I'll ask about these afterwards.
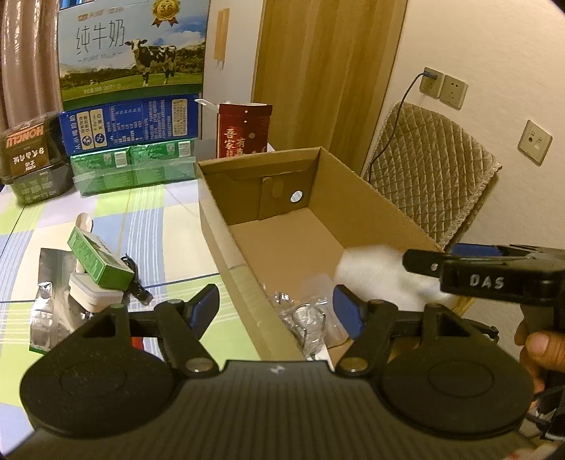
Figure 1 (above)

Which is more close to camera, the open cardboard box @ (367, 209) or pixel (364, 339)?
pixel (364, 339)
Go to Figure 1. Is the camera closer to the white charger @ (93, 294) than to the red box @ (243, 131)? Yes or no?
yes
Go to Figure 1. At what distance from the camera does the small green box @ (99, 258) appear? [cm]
27.5 cm
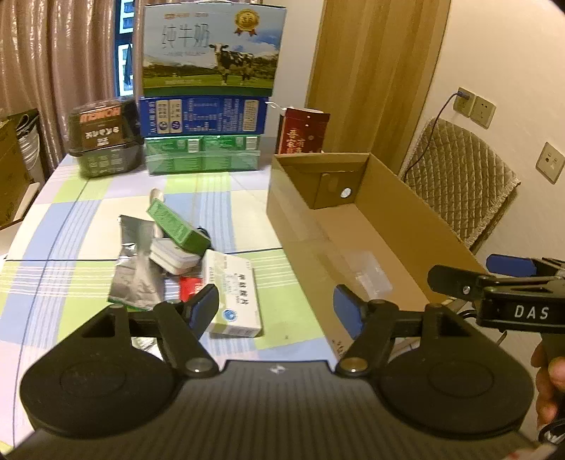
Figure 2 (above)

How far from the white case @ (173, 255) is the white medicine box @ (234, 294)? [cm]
10.0 cm
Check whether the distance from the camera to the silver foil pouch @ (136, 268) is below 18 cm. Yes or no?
no
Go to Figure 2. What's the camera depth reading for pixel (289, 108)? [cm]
52.6 cm
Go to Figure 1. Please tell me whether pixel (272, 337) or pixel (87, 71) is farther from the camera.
pixel (87, 71)
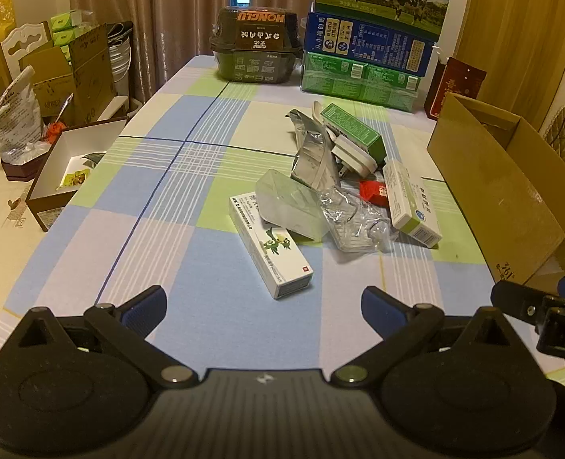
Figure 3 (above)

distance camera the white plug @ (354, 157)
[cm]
38.9 cm
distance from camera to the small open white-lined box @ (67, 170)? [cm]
73.7 cm
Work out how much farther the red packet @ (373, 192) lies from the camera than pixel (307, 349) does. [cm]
12.9 cm
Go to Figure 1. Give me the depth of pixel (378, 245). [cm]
36.6 cm
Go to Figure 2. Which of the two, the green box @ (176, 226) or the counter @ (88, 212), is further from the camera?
the counter
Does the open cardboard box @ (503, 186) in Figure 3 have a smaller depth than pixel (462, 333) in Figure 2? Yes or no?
no
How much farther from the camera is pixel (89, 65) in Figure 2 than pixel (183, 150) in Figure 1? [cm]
50.1 cm
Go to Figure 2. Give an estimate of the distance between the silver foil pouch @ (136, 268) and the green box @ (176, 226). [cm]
9.0 cm
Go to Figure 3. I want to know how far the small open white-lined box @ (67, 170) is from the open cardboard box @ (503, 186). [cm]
105.3 cm
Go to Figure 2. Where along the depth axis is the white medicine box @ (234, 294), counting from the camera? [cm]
33.6 cm
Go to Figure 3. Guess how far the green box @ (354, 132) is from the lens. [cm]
41.8 cm
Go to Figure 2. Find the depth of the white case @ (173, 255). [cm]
34.3 cm
